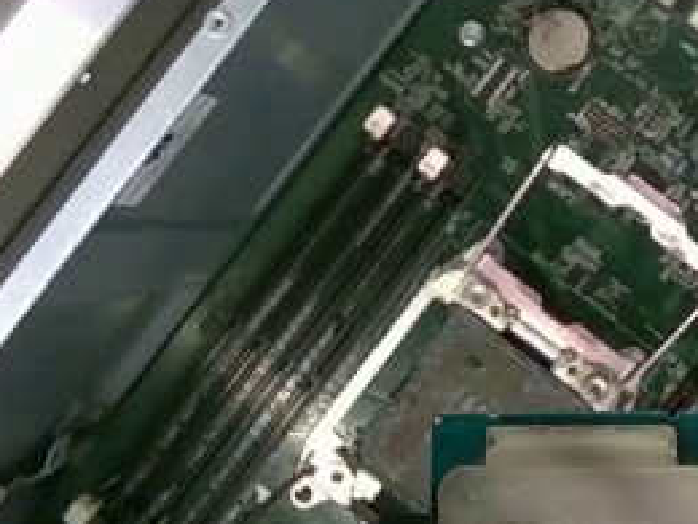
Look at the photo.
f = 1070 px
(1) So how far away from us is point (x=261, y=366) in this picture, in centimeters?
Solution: Estimated at 35 centimeters.
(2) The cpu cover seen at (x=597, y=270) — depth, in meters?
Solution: The cpu cover seen at (x=597, y=270) sits about 0.33 meters away.
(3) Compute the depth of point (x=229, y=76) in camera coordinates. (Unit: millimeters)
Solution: Around 216 millimeters.
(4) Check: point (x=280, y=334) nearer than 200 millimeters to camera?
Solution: No.
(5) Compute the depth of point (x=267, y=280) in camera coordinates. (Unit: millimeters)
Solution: About 344 millimeters.
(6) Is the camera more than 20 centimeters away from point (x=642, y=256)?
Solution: Yes.
